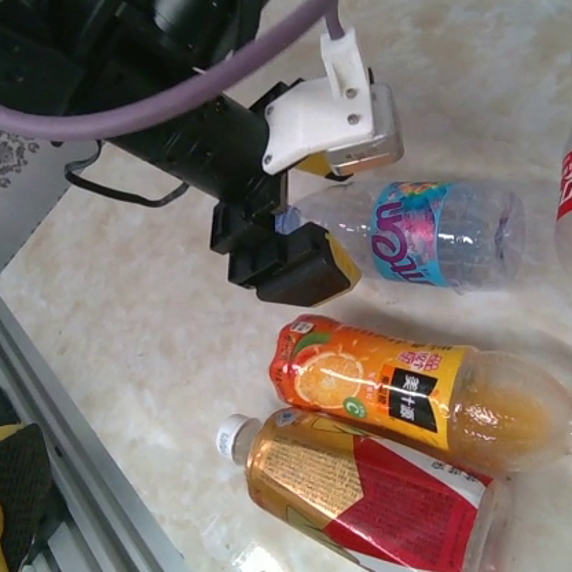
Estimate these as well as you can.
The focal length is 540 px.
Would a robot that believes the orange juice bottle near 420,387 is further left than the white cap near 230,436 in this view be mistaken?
Yes
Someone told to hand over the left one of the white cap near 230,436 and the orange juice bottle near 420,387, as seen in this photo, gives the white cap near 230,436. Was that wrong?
No
